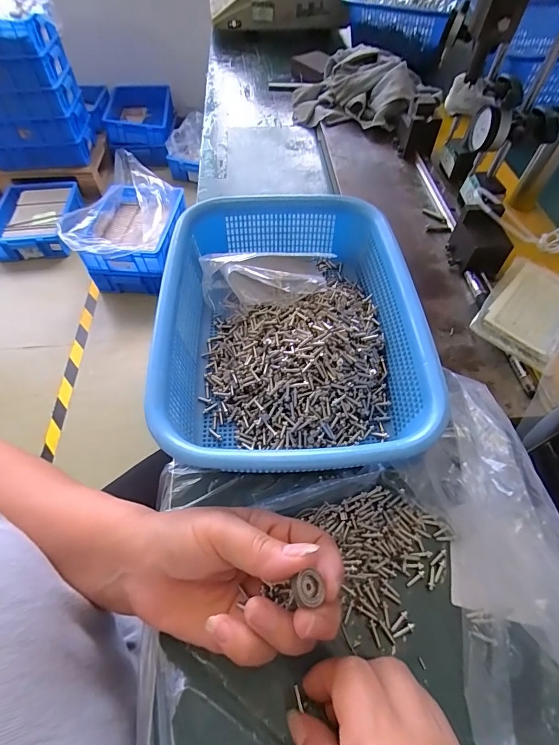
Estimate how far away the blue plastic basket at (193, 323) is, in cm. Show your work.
Edge pixels: (145, 378), (445, 378)
Real size ~ 26.7 cm
Size in the image = 445 - 145 = 300 px
Focal length ~ 370 px
Depth = focal length * real size / size in the image = 370 * 26.7 / 300 = 32.9 cm
